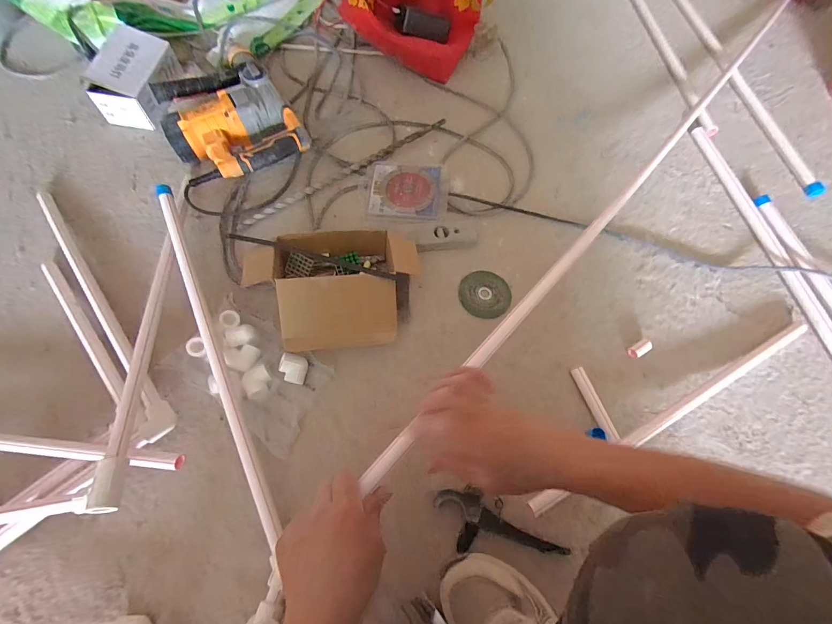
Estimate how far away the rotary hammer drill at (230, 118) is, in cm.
73.0
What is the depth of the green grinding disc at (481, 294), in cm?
66.6
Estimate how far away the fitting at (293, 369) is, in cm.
57.2
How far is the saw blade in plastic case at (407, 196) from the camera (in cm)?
73.2
